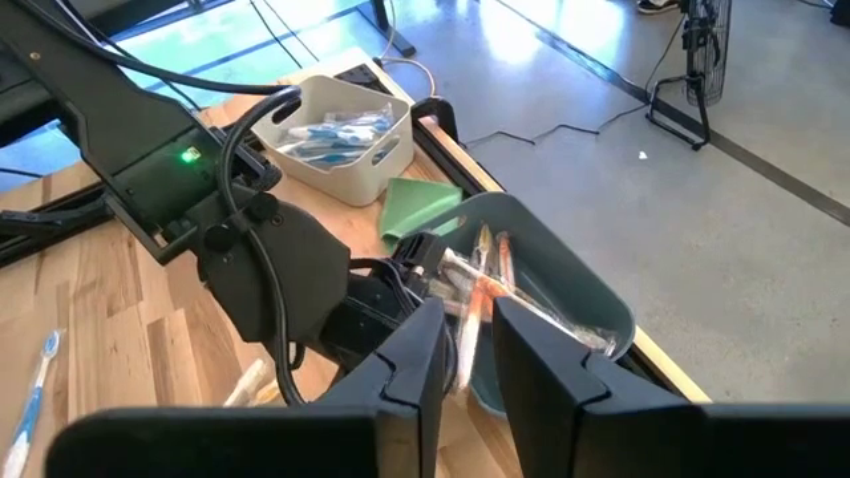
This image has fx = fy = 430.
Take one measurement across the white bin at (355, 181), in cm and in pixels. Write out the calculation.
Real span: about 15.4 cm
Edges: (312, 184), (359, 86)
Apparent span = sqrt((359 - 312)^2 + (184 - 86)^2) = 109 px
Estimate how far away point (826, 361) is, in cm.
115.0
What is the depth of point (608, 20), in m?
2.35
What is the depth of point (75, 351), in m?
0.48
